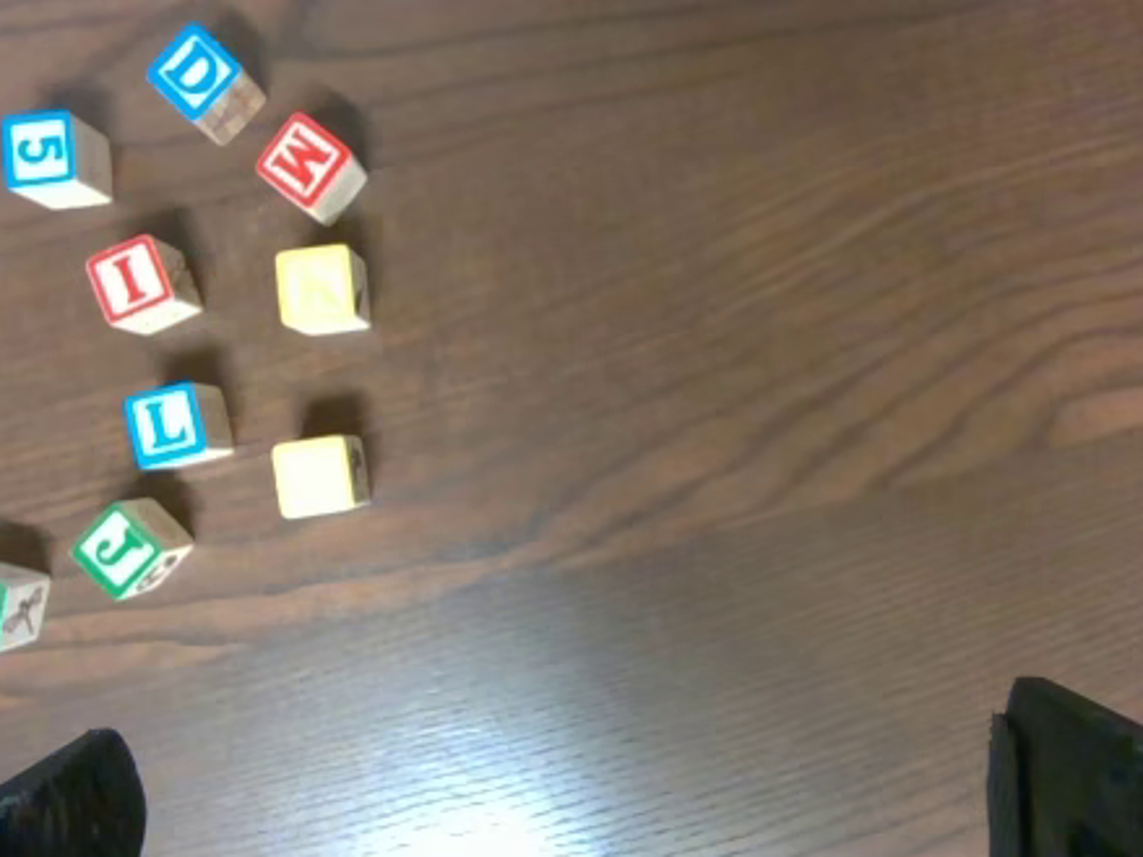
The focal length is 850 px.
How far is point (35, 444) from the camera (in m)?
0.383
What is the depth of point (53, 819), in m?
0.081
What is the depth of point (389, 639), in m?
0.377
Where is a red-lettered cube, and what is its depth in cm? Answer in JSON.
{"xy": [141, 277], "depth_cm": 34.9}
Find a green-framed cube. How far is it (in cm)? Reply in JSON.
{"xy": [136, 545], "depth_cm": 35.0}
